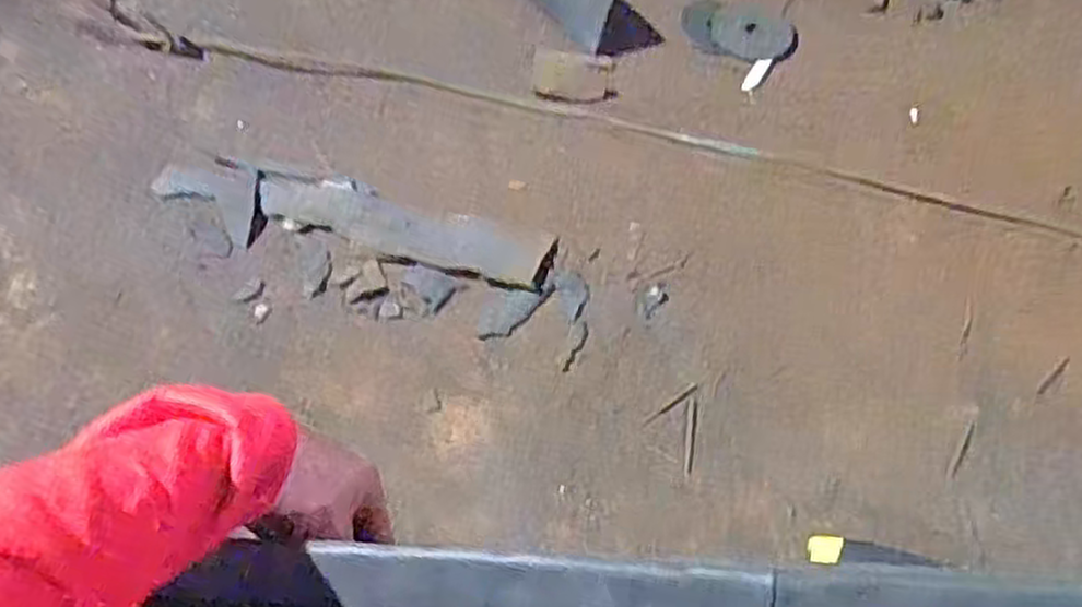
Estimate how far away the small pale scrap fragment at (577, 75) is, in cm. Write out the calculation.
Endpoints: (531, 71), (610, 83)
Physical size ≈ 8.0 cm
Apparent size = √((610 - 531)² + (83 - 71)²) = 80 px
Focal length ≈ 870 px
Depth = focal length · physical size / apparent size = 870 · 8.0 / 80 = 87.0 cm
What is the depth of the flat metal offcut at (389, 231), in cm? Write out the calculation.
Endpoints: (260, 198), (547, 263)
Physical size ≈ 26.9 cm
Apparent size = √((547 - 260)² + (263 - 198)²) = 294 px
Depth = focal length · physical size / apparent size = 870 · 26.9 / 294 = 79.6 cm
